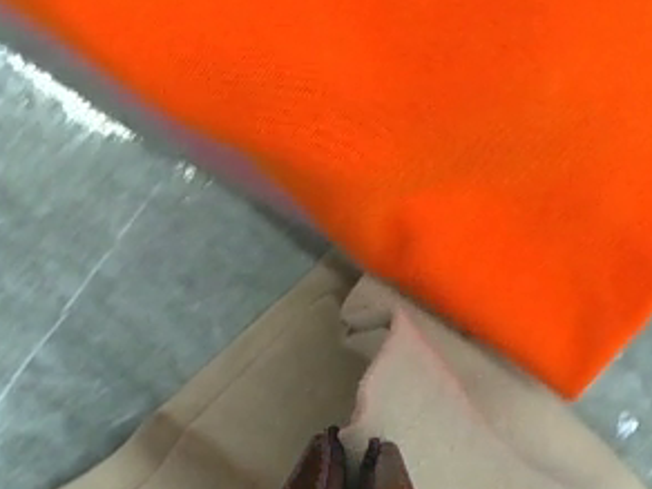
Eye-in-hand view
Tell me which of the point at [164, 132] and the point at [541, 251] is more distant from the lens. The point at [164, 132].
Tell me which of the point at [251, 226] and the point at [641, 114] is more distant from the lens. The point at [251, 226].
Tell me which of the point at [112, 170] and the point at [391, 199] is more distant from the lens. The point at [112, 170].
